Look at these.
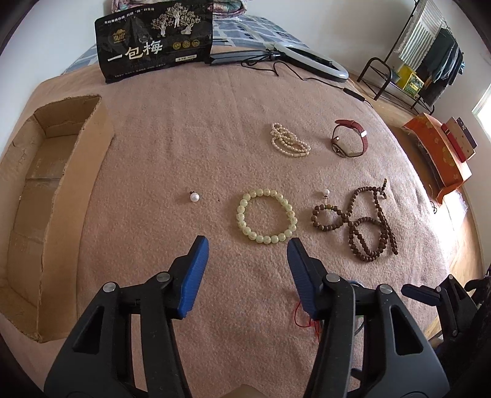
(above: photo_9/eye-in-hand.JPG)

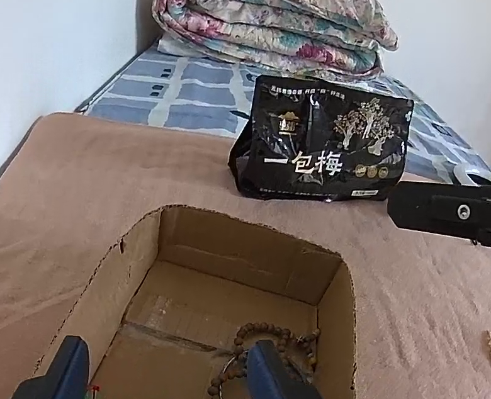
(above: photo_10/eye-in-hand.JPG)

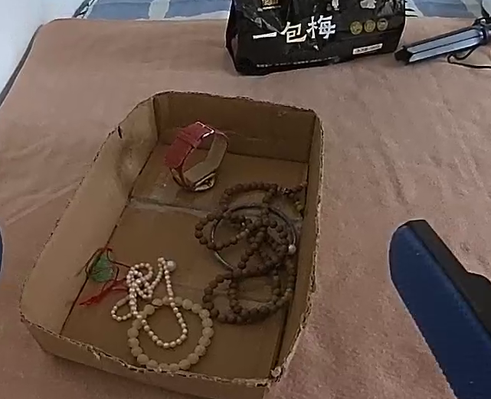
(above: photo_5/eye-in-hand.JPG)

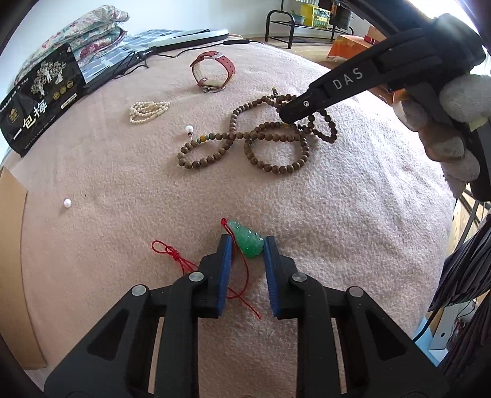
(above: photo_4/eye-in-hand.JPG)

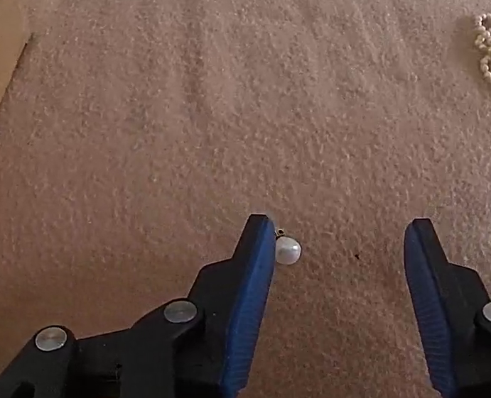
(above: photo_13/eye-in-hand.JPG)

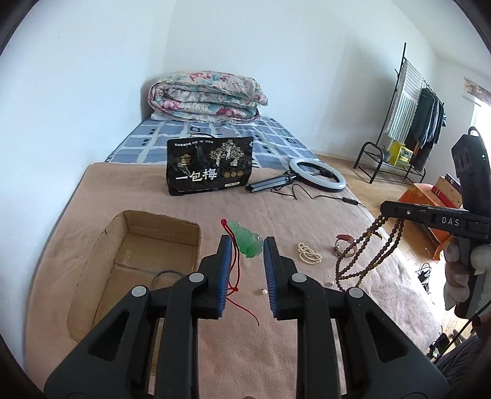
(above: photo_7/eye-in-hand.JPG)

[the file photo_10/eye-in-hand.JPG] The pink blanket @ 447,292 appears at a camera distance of 40.4 cm.
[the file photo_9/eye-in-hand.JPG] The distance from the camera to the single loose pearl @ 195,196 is 17.6 cm.
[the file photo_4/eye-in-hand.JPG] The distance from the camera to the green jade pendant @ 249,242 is 11.8 cm.
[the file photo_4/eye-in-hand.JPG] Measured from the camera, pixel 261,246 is 11.7 cm away.
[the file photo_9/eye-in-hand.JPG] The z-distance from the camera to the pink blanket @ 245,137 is 23.4 cm.
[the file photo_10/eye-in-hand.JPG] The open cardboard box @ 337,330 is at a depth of 26.8 cm.
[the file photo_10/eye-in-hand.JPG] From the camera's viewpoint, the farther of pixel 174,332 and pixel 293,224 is pixel 293,224.
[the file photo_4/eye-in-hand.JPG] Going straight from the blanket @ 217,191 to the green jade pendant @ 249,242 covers 4.7 cm.
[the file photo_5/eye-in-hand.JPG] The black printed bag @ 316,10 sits 54.2 cm from the camera.
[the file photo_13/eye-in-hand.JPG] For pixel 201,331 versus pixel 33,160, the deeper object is pixel 33,160.
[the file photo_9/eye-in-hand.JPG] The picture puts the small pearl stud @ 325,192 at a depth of 21.1 cm.
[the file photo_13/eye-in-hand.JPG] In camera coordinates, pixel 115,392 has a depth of 7.8 cm.
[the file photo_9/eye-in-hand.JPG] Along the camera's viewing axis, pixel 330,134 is 28.0 cm out.
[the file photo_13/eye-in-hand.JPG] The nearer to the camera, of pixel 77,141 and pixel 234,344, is pixel 234,344.
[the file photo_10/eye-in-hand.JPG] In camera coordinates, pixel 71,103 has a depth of 64.6 cm.
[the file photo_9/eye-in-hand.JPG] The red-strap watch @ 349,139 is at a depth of 28.8 cm.
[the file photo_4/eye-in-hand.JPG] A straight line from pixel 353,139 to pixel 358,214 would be 9.6 cm long.
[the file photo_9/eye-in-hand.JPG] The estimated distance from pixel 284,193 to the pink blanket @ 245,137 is 8.8 cm.
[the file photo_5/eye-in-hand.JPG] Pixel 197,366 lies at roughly 30.9 cm from the camera.
